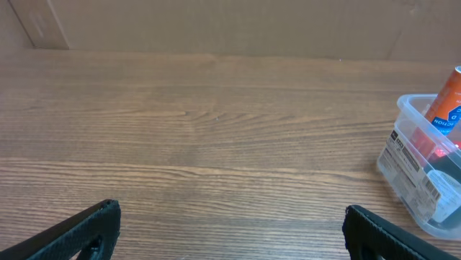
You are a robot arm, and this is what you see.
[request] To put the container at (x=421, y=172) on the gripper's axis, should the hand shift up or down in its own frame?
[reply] down
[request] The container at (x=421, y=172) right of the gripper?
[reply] yes
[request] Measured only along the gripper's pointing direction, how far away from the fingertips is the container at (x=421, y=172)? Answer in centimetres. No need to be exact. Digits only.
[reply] 12
